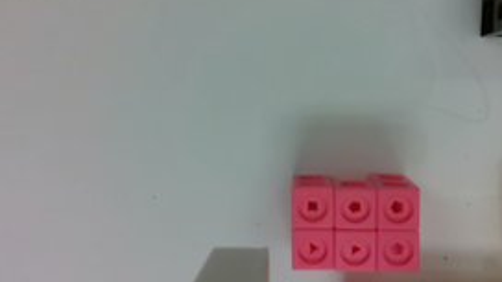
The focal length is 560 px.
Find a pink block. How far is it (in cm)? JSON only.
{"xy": [399, 246], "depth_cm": 26.4}
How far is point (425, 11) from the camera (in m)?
0.295
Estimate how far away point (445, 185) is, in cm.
29.9
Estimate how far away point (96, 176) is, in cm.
29.7
